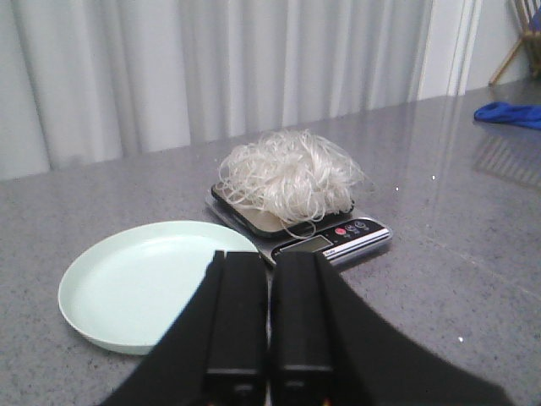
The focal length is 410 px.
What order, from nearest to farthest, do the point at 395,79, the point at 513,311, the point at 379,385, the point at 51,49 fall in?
1. the point at 379,385
2. the point at 513,311
3. the point at 51,49
4. the point at 395,79

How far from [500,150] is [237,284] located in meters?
0.799

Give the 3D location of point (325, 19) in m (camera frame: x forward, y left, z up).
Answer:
(0.885, -0.114, 0.350)

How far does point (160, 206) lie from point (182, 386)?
50.9 cm

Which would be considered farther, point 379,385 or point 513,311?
point 513,311

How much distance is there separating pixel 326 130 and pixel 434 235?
426 millimetres

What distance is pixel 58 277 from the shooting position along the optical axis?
1.369ft

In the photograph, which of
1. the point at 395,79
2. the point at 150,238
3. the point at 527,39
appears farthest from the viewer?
the point at 527,39

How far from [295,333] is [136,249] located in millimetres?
394

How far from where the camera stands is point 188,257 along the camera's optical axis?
1.442ft

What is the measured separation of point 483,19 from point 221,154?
34.76 inches

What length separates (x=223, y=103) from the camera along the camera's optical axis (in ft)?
2.682

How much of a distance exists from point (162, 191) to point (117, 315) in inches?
10.24

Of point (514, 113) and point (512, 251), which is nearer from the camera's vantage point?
point (512, 251)

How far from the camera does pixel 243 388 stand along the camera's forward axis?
7.3cm

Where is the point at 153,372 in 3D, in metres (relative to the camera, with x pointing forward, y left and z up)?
(0.067, 0.019, -0.030)

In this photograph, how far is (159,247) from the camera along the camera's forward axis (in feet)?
1.488

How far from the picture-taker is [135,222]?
20.28 inches

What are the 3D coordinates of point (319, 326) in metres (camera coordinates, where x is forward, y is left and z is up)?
(0.086, -0.010, -0.030)

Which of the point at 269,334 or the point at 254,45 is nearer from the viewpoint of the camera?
the point at 269,334

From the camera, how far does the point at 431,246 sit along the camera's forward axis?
0.471m

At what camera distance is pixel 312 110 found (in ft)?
3.141

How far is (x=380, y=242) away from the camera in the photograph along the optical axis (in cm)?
44.2
